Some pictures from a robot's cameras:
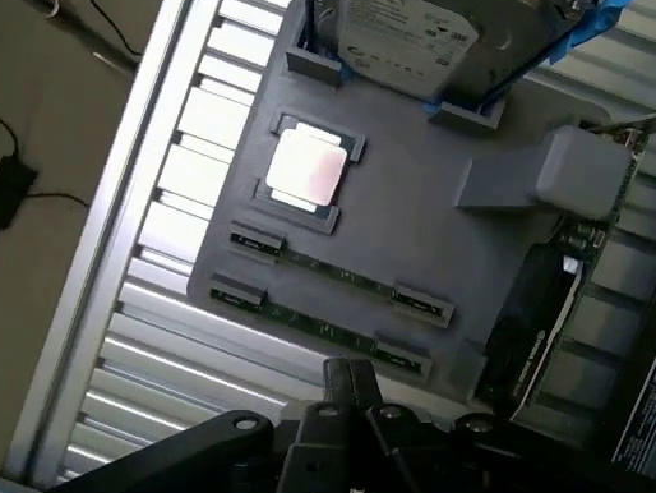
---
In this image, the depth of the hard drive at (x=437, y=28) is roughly 212 mm.
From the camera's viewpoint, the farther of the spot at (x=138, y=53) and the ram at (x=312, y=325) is the spot at (x=138, y=53).
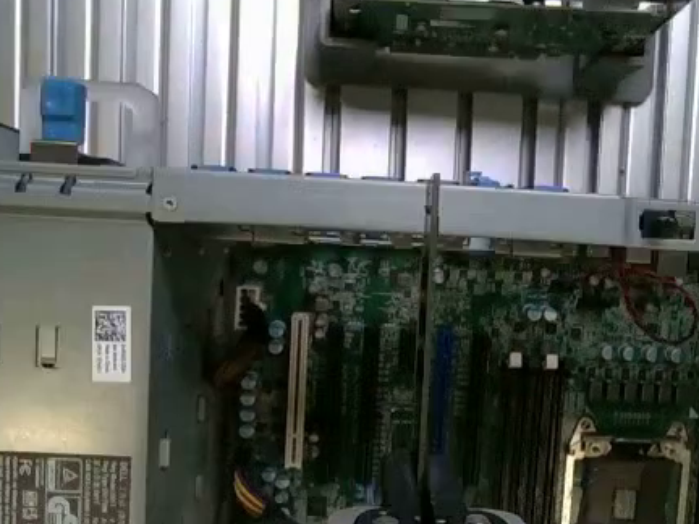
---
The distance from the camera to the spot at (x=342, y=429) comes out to 363 mm.
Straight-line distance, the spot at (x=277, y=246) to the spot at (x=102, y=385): 163 mm.
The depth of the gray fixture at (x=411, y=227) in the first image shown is 321 mm.
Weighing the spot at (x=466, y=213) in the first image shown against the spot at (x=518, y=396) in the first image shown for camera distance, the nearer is the spot at (x=518, y=396) in the first image shown.
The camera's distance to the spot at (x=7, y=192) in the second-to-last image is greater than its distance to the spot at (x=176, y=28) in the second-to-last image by 829 mm.
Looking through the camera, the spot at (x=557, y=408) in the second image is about 365 mm away.
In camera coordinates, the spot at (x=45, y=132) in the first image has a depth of 1143 mm.
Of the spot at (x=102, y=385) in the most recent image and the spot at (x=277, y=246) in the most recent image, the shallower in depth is the spot at (x=102, y=385) in the most recent image.
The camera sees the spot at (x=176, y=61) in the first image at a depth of 321 mm.
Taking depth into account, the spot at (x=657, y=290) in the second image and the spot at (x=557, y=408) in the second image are 91 mm apart.
